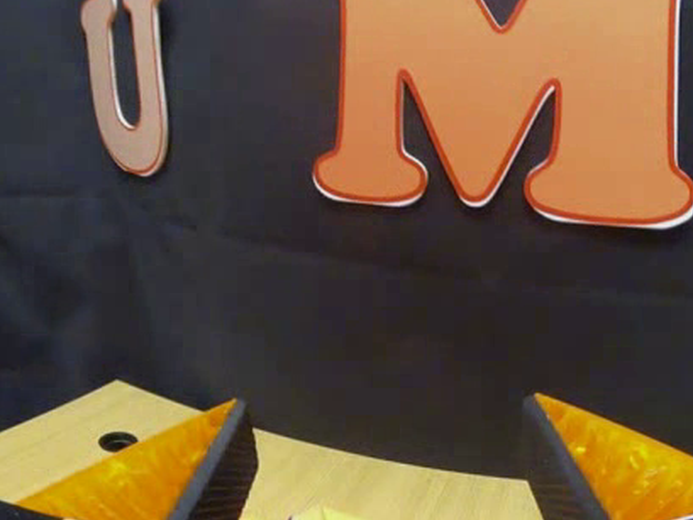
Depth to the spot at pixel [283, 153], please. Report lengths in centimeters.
Approx. 56.3 cm

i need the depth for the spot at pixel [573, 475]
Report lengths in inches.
Approx. 4.1 in

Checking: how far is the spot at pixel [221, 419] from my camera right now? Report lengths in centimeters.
Approx. 14.2 cm

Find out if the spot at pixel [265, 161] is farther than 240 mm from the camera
Yes

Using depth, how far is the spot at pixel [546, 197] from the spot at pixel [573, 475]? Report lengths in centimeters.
Approx. 38.4 cm

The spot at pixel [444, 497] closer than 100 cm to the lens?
Yes

